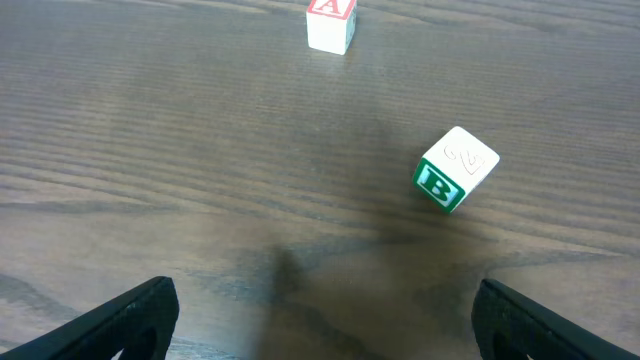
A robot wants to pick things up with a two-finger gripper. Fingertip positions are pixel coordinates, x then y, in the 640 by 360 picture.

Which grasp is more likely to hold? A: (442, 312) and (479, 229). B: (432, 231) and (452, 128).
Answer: B

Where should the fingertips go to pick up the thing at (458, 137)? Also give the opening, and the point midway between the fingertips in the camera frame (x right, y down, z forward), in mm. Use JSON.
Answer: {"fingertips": [[386, 177], [507, 177]], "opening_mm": 72, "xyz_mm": [74, -2, 193]}

